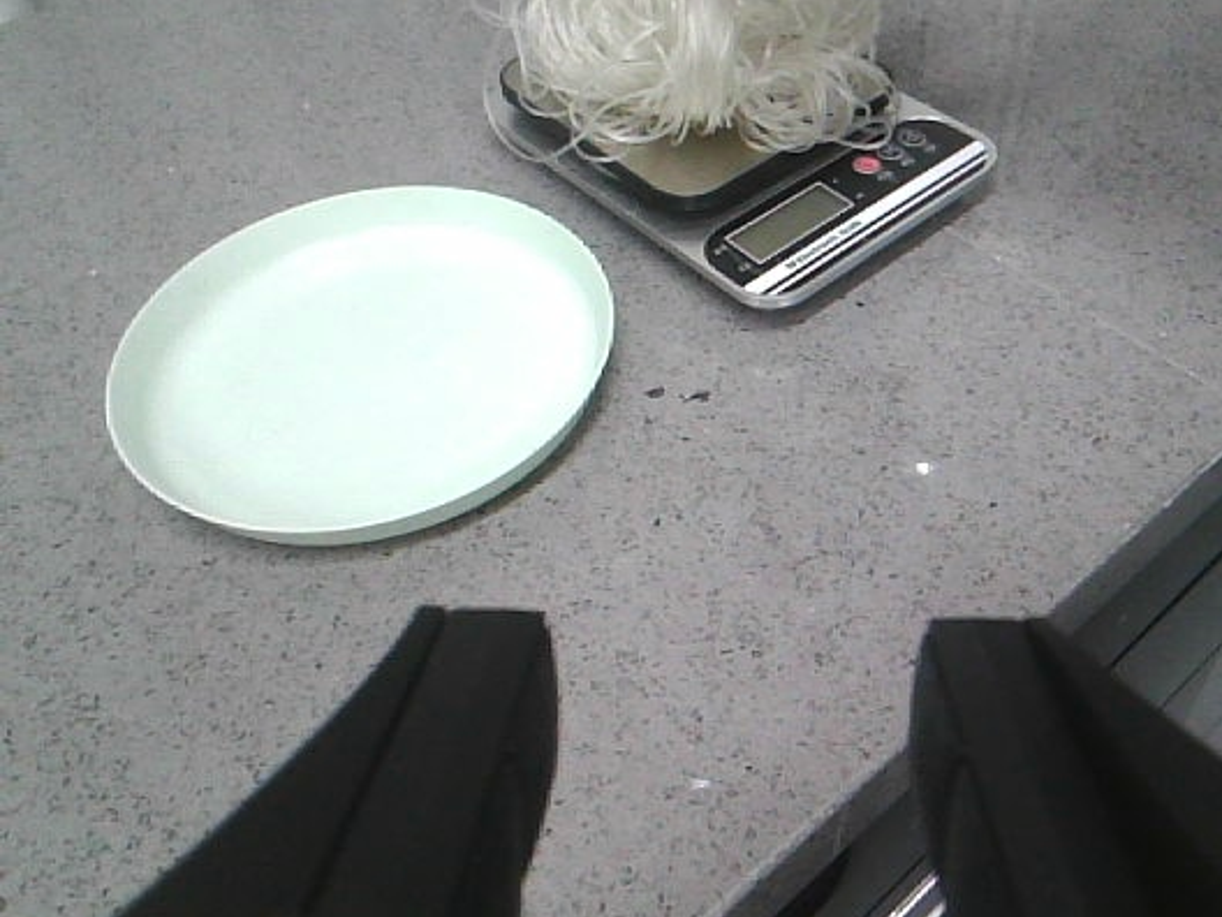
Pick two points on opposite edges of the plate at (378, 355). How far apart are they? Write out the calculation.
Actual size ≈ 18.1 cm
Edges: (109, 429), (612, 304)
Size in the image = sqrt((612 - 109)^2 + (429 - 304)^2) = 518 px
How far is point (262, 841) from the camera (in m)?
0.078
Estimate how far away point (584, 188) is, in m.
0.490
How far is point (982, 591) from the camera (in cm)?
36.1
